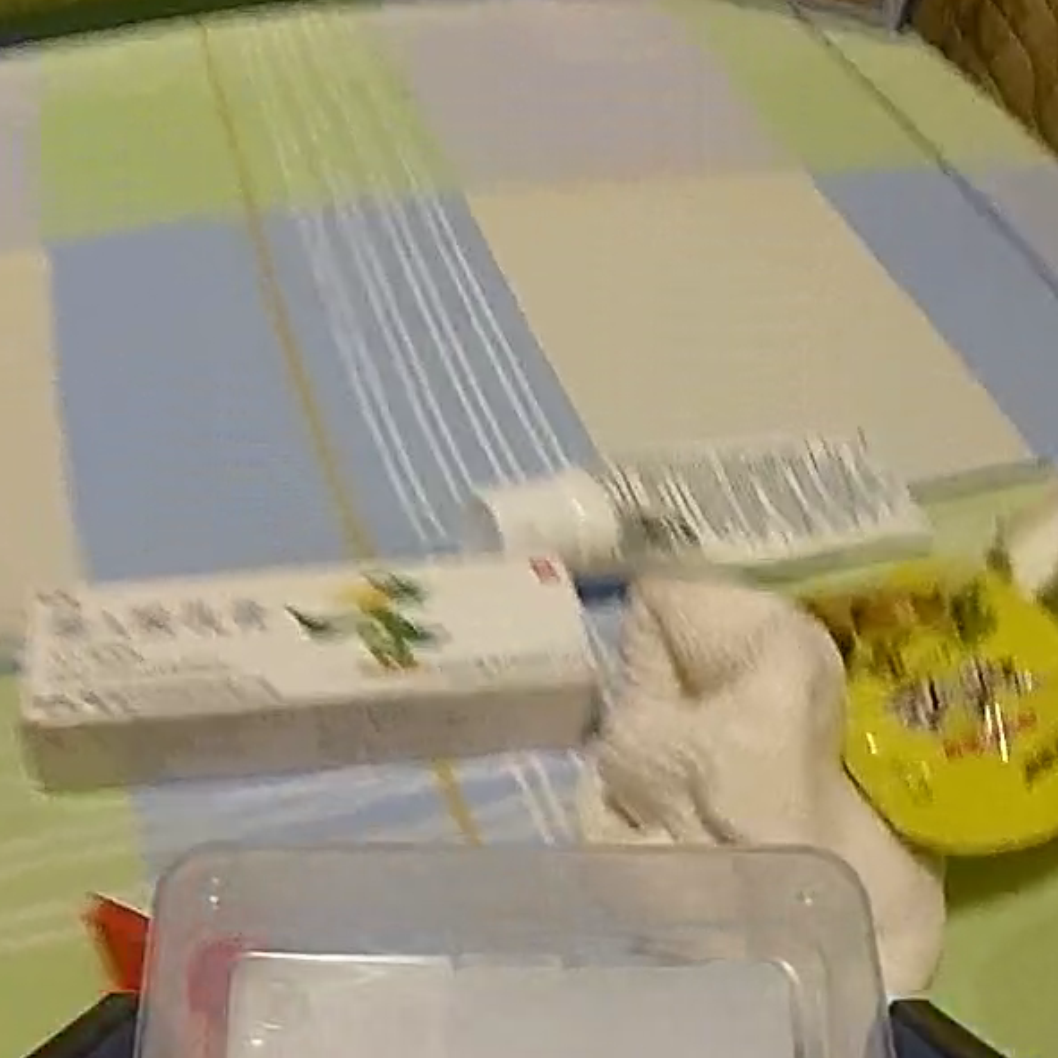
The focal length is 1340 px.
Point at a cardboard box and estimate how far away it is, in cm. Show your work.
Position in the image: (432, 661)
Opposite edges: (22, 692), (592, 646)
Size in the image = √((592 - 22)² + (692 - 646)²) = 572 px
Physical size ≈ 12.1 cm
Depth = focal length · physical size / size in the image = 1340 · 12.1 / 572 = 28.3 cm
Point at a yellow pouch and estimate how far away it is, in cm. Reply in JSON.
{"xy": [989, 725], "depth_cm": 28.6}
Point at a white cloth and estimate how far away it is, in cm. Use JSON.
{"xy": [720, 742], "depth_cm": 24.3}
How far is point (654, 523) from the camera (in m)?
0.324
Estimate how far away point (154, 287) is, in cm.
38.6
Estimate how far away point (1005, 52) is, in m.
0.708
